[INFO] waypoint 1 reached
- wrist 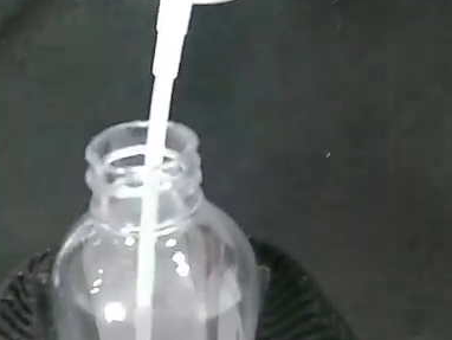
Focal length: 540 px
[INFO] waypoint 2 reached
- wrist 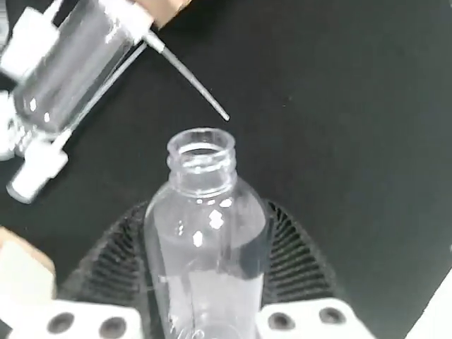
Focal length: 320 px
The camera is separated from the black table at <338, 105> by 35.6 centimetres.
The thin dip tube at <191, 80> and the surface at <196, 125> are 3.9 centimetres apart.
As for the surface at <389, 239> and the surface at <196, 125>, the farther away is the surface at <389, 239>.
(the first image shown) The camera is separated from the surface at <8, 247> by 19.9 centimetres.
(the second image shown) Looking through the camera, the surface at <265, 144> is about 32.1 centimetres away.
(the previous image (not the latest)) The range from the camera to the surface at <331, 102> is 17.6 centimetres.
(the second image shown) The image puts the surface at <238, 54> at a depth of 29.9 centimetres.
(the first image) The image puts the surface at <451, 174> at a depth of 18.8 centimetres.
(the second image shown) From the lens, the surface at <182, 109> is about 28.1 centimetres away.
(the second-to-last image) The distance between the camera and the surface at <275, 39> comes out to 16.8 centimetres.
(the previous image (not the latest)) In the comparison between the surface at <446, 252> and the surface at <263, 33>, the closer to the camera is the surface at <263, 33>.
